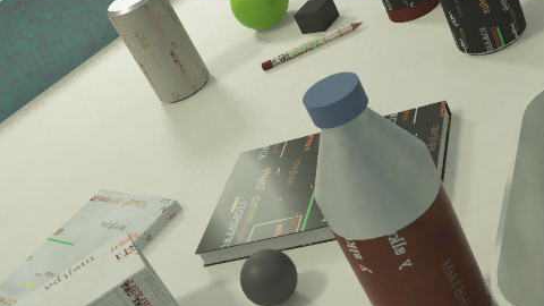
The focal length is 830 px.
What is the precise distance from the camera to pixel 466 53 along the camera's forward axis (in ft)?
2.438

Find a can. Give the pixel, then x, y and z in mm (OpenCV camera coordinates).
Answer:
[159, 43], at (-121, -119, 918)

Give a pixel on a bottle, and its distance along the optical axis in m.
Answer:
[399,230], 0.413 m

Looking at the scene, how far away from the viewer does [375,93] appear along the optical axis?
767mm

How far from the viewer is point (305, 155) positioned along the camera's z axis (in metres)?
0.701

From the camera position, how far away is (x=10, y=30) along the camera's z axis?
3.823 ft

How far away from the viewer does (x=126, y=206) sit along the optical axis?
30.72 inches

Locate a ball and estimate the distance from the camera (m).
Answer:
(269,278), 0.558 m

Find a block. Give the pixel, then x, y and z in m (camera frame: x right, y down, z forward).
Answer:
(316,15), at (0.050, -0.153, 0.927)

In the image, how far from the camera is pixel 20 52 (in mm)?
1178
